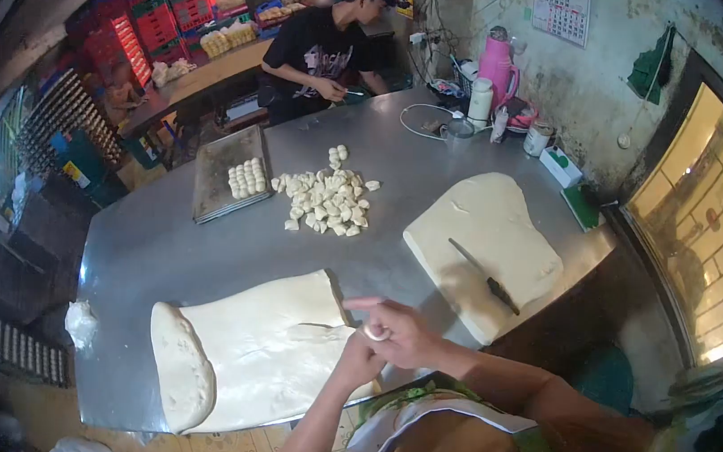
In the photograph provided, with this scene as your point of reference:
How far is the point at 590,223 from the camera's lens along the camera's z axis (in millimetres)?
775

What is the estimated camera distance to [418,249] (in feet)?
2.585

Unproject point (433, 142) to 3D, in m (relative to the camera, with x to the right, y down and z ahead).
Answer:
(0.274, -0.314, 0.982)

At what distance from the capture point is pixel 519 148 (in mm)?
991

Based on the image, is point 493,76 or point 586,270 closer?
point 586,270

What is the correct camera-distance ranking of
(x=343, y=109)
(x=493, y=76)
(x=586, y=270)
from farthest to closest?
1. (x=343, y=109)
2. (x=493, y=76)
3. (x=586, y=270)

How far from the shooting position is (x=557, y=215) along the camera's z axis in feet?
2.610

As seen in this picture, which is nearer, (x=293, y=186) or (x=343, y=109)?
(x=293, y=186)

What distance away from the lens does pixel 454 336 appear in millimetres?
661

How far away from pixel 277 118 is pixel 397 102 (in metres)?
0.591

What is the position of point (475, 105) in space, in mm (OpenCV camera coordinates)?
(474, -497, 991)

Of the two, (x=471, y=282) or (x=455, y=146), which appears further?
(x=455, y=146)

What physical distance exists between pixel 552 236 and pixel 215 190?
122.5cm

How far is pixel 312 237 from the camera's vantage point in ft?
2.832

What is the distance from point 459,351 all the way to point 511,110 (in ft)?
3.327

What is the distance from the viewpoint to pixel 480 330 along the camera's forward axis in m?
0.640

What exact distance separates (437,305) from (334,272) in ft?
1.029

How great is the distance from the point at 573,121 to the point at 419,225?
0.831 m

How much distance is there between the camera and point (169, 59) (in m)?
1.957

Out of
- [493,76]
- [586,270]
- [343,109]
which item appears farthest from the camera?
[343,109]

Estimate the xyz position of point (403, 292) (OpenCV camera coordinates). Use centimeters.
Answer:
(11.4, 18.2, 73.4)

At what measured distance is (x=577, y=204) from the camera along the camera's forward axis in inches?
32.78

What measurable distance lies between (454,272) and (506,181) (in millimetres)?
431
